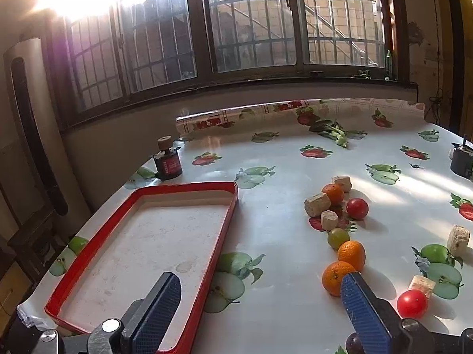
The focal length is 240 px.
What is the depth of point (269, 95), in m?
1.398
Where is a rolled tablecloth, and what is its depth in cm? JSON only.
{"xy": [296, 110], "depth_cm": 74.2}
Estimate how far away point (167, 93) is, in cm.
148.0
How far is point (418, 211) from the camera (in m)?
0.332
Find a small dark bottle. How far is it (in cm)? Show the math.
Pixel: (167, 160)
Edge pixels: (153, 161), (179, 155)
Size in the image = sqrt((179 - 153)^2 + (161 - 155)^2) = 27 px
Real size: about 5.9 cm
Depth = focal length * real size / size in the image = 240 * 5.9 / 27 = 52.4 cm
